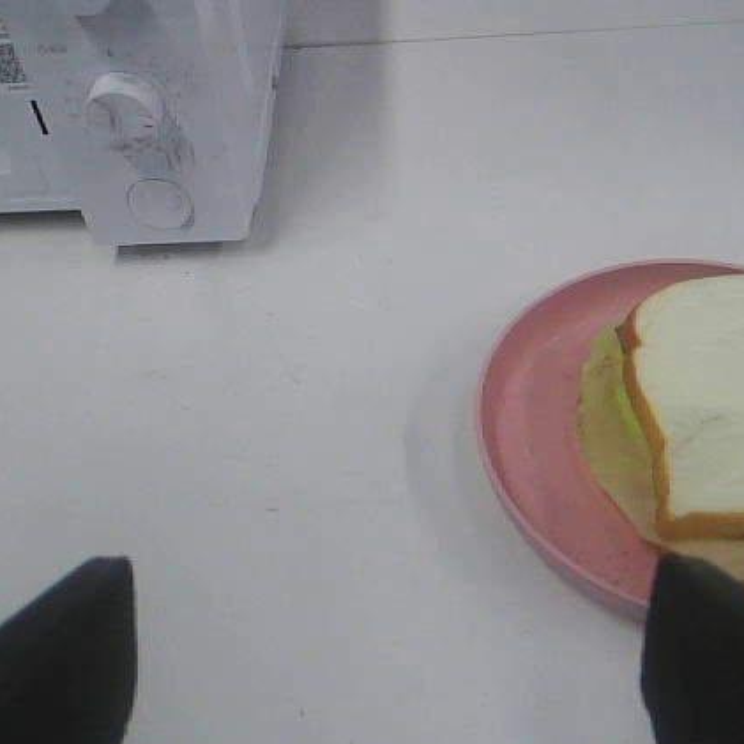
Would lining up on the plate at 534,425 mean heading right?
Yes.
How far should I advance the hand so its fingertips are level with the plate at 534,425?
Roughly 297 millimetres ahead of the tips.
